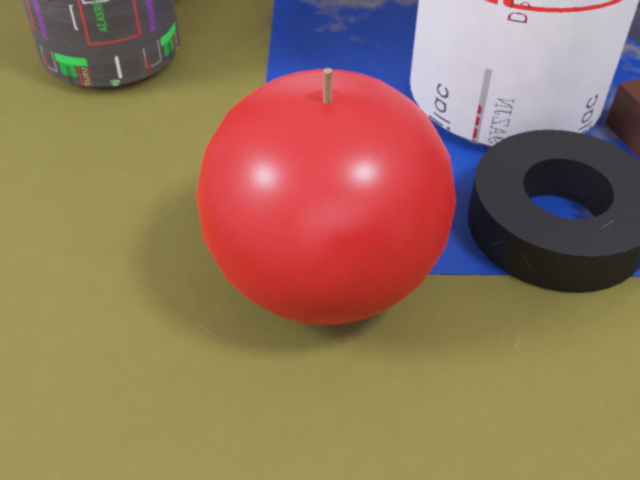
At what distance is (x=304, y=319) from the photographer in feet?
0.761

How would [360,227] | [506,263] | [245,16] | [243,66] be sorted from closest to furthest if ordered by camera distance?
[360,227], [506,263], [243,66], [245,16]

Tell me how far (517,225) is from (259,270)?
0.097m

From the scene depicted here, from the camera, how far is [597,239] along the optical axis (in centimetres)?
26.0

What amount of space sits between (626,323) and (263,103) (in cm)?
14.2

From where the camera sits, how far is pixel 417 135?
8.68 inches

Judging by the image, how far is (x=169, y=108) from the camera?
33.9cm

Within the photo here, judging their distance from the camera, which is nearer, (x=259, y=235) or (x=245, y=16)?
(x=259, y=235)

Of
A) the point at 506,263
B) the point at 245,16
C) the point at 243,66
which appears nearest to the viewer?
the point at 506,263

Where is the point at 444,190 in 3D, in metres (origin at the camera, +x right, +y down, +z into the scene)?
(0.036, -0.014, 0.225)

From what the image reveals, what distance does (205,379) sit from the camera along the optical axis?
24.4 cm

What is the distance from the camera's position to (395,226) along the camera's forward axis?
212 millimetres

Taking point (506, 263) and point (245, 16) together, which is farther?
point (245, 16)

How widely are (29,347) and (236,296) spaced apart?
0.227ft

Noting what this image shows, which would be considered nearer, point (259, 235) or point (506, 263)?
point (259, 235)

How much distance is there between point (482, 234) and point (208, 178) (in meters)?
0.105

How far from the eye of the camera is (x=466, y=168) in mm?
313

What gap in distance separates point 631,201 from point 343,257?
122 millimetres

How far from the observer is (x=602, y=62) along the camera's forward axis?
292 mm

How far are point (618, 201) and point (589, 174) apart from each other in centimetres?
1.9

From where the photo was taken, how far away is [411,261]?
0.722 feet

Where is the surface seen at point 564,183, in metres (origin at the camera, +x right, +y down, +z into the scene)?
(0.094, -0.022, 0.296)

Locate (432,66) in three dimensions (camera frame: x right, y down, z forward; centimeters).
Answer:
(4.5, -7.0, 31.0)
